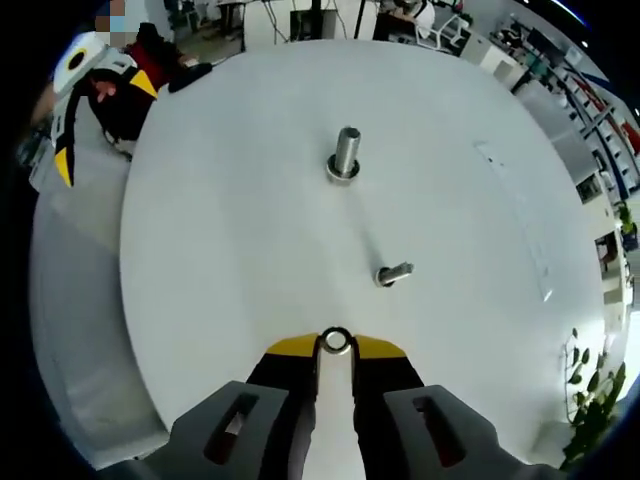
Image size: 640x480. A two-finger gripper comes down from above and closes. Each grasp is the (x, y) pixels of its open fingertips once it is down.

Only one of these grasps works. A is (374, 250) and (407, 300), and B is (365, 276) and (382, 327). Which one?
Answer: A

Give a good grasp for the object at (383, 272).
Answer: [[366, 287], [417, 261]]

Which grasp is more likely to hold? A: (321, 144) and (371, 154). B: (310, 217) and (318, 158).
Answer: A

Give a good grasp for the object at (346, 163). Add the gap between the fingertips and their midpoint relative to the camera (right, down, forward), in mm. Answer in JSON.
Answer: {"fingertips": [[322, 152], [367, 160]], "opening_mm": 44, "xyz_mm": [17, -84, 189]}

